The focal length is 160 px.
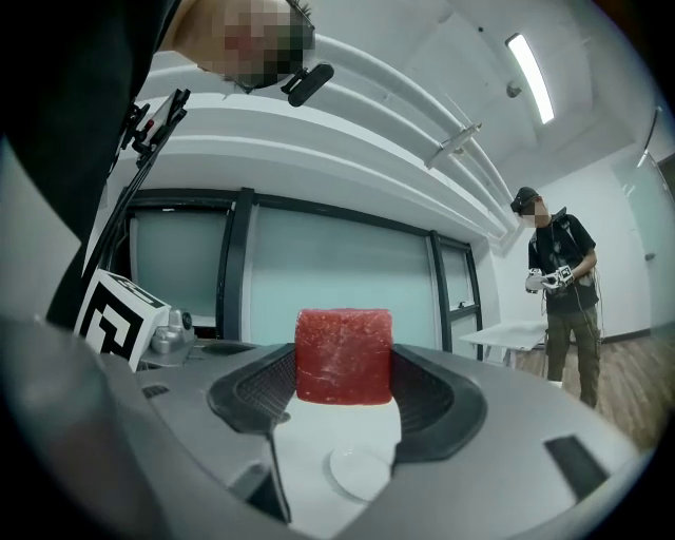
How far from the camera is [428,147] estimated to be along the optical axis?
75.9 cm

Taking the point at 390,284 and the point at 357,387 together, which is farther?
the point at 390,284

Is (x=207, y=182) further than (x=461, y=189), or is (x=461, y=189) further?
(x=461, y=189)

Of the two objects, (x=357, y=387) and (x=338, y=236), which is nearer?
(x=357, y=387)

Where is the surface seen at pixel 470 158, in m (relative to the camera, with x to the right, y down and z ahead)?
(0.951, -0.803, 0.823)

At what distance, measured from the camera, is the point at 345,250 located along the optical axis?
3.622 feet

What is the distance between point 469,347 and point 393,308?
1476mm

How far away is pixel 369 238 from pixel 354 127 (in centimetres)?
76.6

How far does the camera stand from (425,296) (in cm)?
136.4

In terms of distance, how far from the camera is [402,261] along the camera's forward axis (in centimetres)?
131.3

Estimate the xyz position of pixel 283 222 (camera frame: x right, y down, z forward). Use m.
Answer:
(-0.358, -0.300, 0.959)

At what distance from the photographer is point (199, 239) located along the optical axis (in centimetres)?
75.6

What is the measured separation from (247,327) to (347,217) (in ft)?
3.101

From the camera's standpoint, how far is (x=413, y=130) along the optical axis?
0.668 metres

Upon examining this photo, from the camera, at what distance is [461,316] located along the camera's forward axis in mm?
1569

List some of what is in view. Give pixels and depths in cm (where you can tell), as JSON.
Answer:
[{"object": "plate", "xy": [359, 470]}, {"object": "meat", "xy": [344, 355], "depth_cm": 9.1}]

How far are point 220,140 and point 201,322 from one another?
971 mm

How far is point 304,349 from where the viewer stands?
9.3 cm
